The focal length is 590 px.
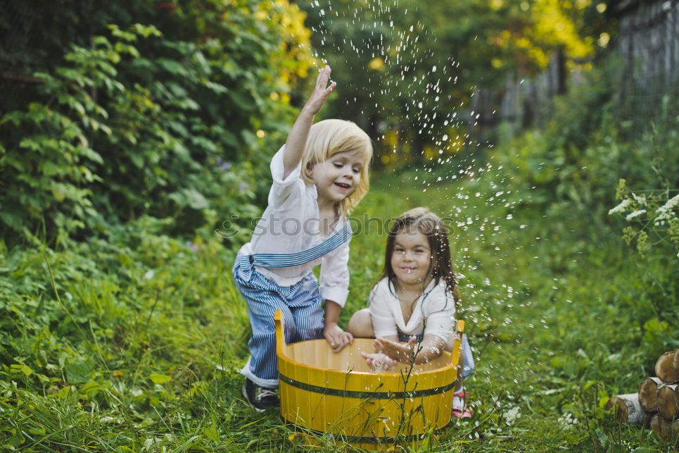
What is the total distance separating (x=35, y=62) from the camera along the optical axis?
3534 mm

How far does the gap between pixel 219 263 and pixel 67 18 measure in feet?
6.00

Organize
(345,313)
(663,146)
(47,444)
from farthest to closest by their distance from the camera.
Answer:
(663,146)
(345,313)
(47,444)

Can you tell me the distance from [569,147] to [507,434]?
5.52 m

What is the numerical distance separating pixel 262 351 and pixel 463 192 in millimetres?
5659

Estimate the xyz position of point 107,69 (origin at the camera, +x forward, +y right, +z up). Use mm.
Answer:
(3525, -1381, 933)

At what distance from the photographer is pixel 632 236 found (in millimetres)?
2513

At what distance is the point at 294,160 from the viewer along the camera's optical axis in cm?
218

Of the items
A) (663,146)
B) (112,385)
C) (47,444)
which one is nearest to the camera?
(47,444)

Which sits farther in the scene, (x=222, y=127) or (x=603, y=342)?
(x=222, y=127)

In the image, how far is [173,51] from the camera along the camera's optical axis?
443 cm

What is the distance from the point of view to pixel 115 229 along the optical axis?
3.82 metres

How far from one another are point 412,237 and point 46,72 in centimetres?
249

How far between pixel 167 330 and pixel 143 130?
1981 millimetres

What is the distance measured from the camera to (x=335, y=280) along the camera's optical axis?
2.59 metres

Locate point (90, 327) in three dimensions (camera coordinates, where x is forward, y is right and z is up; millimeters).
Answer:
(2629, -1106, -447)

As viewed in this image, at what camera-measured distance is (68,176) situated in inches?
148

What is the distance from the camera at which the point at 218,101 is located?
4855mm

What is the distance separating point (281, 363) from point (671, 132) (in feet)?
12.2

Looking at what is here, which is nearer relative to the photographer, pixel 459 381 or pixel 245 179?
pixel 459 381

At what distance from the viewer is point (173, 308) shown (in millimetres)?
3137

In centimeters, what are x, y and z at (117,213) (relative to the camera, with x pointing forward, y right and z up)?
(405, -152, 9)

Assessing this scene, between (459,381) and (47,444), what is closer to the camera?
(47,444)
